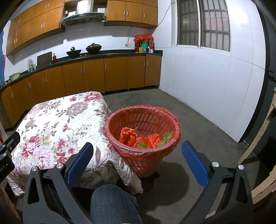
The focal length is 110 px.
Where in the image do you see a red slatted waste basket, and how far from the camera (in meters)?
[143, 136], 0.431 meters

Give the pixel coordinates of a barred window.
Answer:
[203,26]

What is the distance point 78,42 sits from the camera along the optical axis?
1.644 meters

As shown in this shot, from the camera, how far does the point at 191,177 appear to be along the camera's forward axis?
624 mm

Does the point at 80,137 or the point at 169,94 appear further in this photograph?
the point at 169,94

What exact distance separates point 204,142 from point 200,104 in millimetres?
674

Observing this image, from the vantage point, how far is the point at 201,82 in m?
1.306

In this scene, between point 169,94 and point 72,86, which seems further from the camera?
point 169,94

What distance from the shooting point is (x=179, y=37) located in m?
1.548

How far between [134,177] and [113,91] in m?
1.898

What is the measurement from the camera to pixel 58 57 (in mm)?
1585

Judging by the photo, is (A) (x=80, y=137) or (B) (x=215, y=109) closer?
(A) (x=80, y=137)

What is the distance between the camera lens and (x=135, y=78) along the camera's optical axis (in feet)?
6.657

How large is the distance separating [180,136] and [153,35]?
101.04 inches

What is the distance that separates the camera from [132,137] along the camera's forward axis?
45.5cm

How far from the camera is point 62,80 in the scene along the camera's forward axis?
4.766ft

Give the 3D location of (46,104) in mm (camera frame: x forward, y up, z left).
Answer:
(529, 53, 629)

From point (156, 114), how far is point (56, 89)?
1866 millimetres

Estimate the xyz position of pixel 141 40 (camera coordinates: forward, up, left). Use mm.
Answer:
(1991, 1586, -72)
